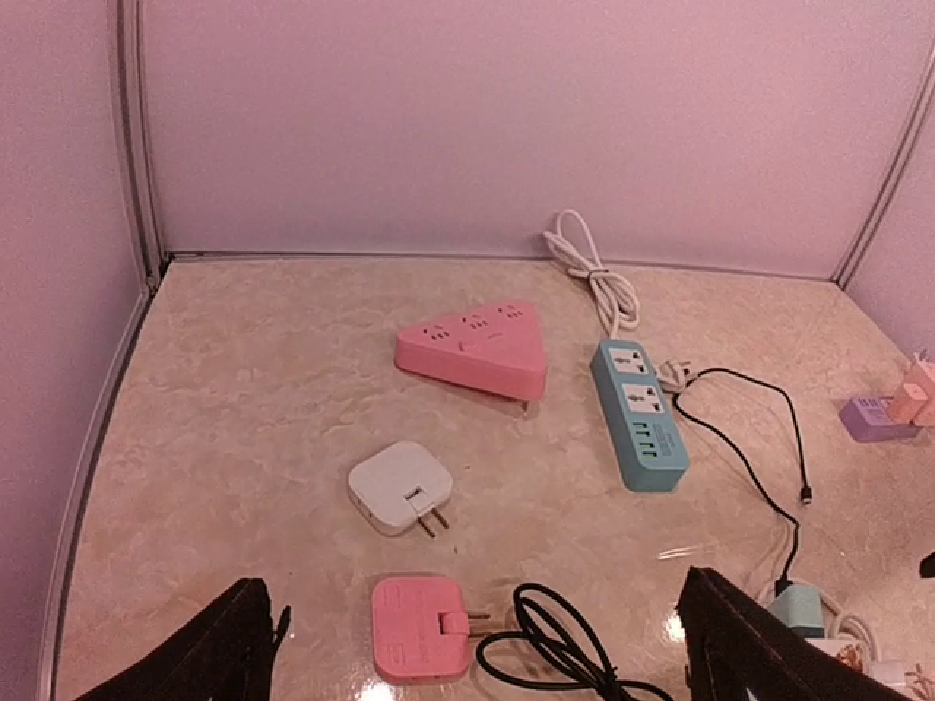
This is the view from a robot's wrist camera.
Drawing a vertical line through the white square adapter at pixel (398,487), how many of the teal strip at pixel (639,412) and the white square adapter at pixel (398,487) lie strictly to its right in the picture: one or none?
one
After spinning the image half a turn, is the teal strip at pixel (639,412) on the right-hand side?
no
